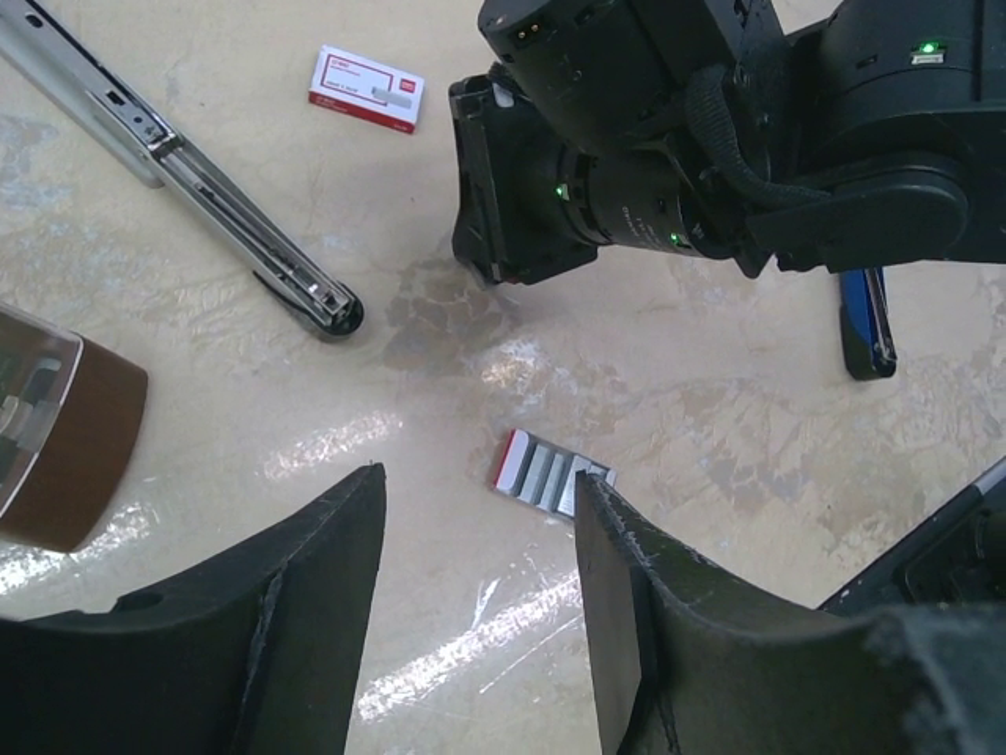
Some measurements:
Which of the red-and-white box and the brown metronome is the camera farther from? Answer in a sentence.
When the red-and-white box and the brown metronome are compared by camera distance, the farther is the red-and-white box.
